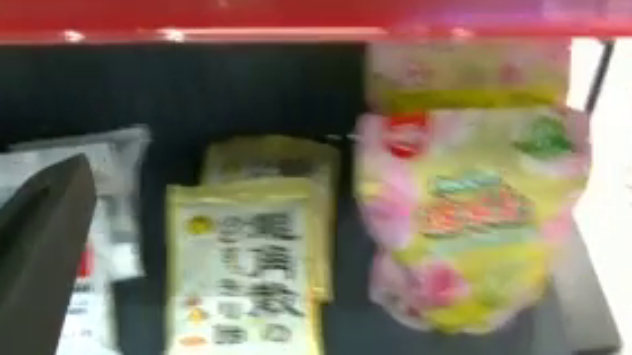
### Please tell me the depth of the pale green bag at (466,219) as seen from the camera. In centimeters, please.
54.2 centimeters

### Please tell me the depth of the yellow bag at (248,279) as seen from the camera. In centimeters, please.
62.5 centimeters

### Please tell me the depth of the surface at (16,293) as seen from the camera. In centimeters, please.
8.9 centimeters

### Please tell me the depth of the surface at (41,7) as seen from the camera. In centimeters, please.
28.1 centimeters

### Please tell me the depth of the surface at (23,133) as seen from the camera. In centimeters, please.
76.0 centimeters

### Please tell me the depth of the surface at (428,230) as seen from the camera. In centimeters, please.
54.7 centimeters

